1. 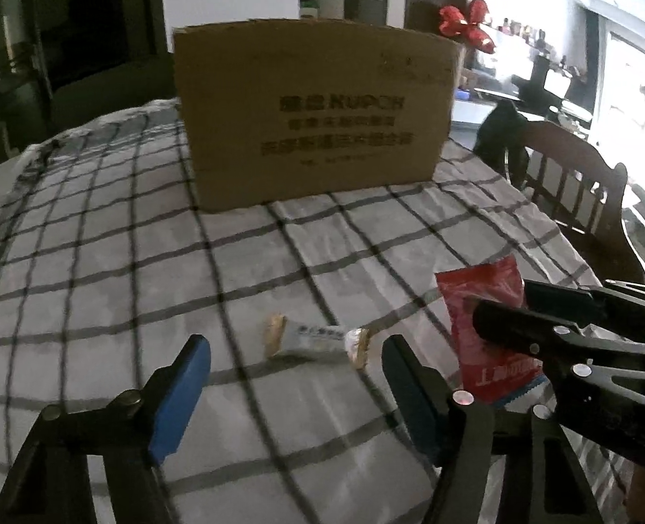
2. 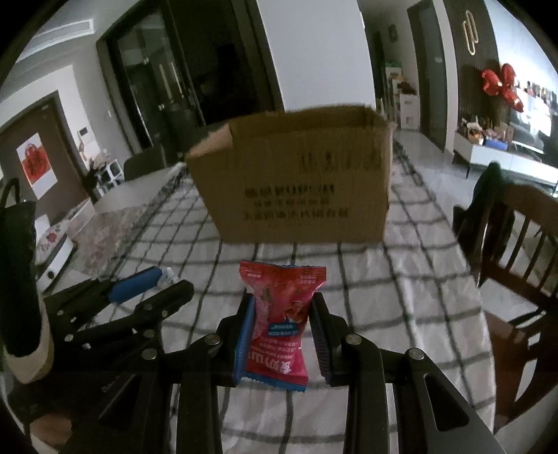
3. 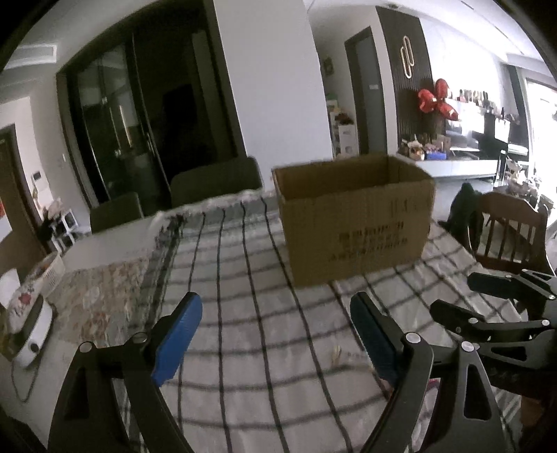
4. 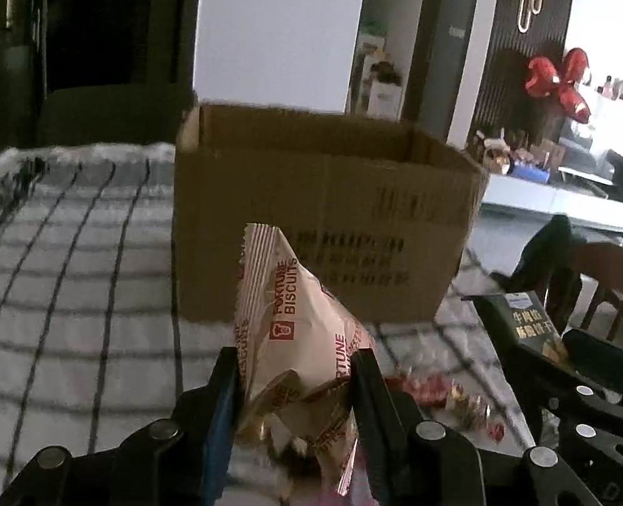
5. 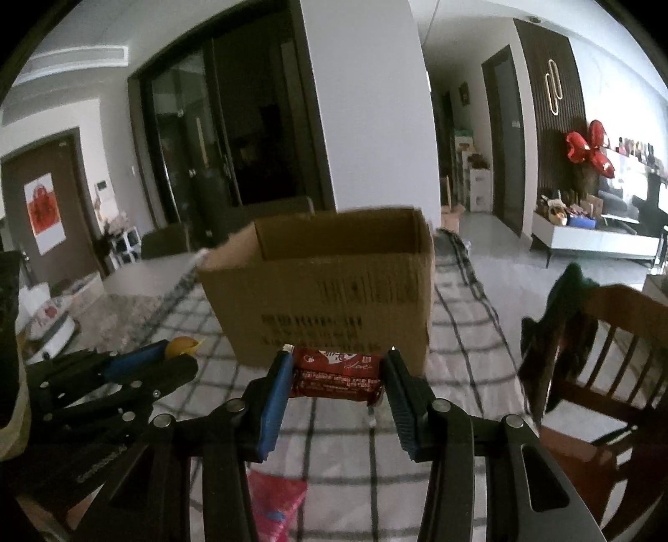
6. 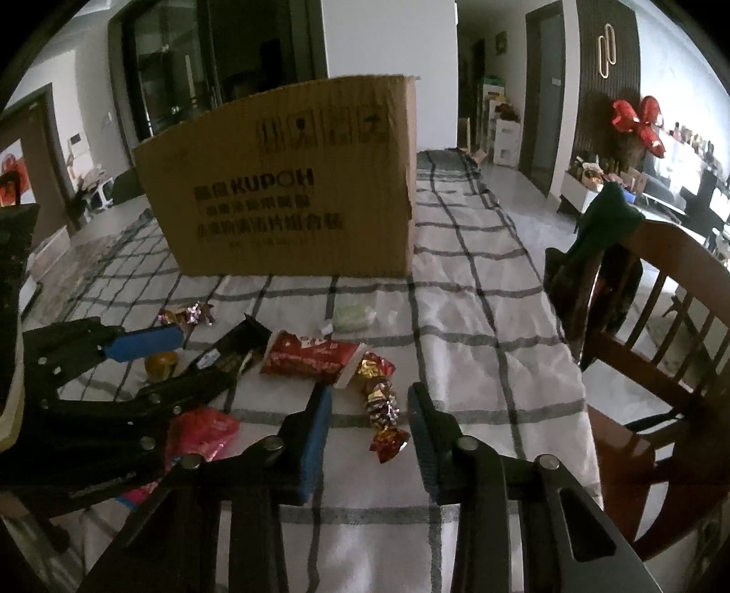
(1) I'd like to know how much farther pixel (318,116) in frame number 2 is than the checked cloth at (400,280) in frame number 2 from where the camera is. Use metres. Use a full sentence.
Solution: The camera's distance to pixel (318,116) in frame number 2 is greater than its distance to the checked cloth at (400,280) in frame number 2 by 0.078 metres.
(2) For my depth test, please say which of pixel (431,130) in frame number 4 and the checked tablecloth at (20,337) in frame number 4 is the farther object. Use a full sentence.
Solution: Between pixel (431,130) in frame number 4 and the checked tablecloth at (20,337) in frame number 4, the more distant from the lens is pixel (431,130) in frame number 4.
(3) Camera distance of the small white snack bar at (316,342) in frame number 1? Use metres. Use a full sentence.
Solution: The distance between the lens and the small white snack bar at (316,342) in frame number 1 is 0.154 metres.
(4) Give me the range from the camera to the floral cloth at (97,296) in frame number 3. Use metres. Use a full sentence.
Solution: Measured from the camera, the floral cloth at (97,296) in frame number 3 is 0.385 metres away.
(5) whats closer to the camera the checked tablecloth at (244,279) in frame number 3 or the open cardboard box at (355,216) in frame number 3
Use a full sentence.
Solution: When the checked tablecloth at (244,279) in frame number 3 and the open cardboard box at (355,216) in frame number 3 are compared by distance to the camera, the closer is the open cardboard box.
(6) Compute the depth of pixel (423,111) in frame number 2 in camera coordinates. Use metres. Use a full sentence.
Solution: The image puts pixel (423,111) in frame number 2 at a depth of 2.270 metres.
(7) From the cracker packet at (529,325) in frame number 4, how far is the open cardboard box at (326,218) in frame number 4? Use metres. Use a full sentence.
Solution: Measured in 3D, the distance from the cracker packet at (529,325) in frame number 4 to the open cardboard box at (326,218) in frame number 4 is 0.152 metres.
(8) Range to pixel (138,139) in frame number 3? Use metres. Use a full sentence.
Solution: Measured from the camera, pixel (138,139) in frame number 3 is 1.306 metres away.
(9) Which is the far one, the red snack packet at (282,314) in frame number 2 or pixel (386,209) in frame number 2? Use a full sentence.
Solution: Given the red snack packet at (282,314) in frame number 2 and pixel (386,209) in frame number 2, the farther one from the lens is pixel (386,209) in frame number 2.
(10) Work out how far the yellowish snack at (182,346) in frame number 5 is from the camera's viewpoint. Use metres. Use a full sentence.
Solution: The range from the camera to the yellowish snack at (182,346) in frame number 5 is 0.137 metres.
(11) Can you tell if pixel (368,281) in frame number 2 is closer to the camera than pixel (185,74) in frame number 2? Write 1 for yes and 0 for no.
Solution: 1
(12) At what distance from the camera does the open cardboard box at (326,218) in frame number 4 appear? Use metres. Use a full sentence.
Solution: The estimated depth of the open cardboard box at (326,218) in frame number 4 from the camera is 0.268 metres.
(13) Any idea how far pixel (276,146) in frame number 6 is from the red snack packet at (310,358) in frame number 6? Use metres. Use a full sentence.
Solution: The actual distance between pixel (276,146) in frame number 6 and the red snack packet at (310,358) in frame number 6 is close to 0.132 metres.
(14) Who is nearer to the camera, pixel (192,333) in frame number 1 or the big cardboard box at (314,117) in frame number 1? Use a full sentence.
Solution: Of pixel (192,333) in frame number 1 and the big cardboard box at (314,117) in frame number 1, nearest the camera position is pixel (192,333) in frame number 1.
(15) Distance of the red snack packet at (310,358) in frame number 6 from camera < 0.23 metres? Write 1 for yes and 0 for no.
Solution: 1
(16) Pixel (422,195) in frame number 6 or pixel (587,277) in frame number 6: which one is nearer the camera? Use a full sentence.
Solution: Comparing pixel (422,195) in frame number 6 with pixel (587,277) in frame number 6, the nearer to the camera is pixel (587,277) in frame number 6.
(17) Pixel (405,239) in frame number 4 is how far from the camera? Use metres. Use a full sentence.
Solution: The estimated depth of pixel (405,239) in frame number 4 from the camera is 0.288 metres.
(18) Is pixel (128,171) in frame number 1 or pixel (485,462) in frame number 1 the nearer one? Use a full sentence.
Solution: In the comparison between pixel (128,171) in frame number 1 and pixel (485,462) in frame number 1, the closer to the camera is pixel (485,462) in frame number 1.
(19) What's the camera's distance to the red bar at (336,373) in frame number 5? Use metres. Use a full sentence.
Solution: Along the camera's viewing axis, the red bar at (336,373) in frame number 5 is 0.116 metres out.
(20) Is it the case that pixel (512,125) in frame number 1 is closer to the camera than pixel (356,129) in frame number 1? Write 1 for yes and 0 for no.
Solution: 0
